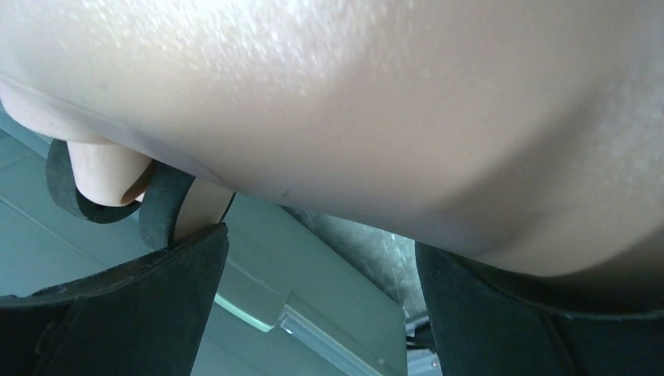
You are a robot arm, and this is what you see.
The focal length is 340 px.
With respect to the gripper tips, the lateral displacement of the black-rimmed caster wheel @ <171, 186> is five centimetres left.
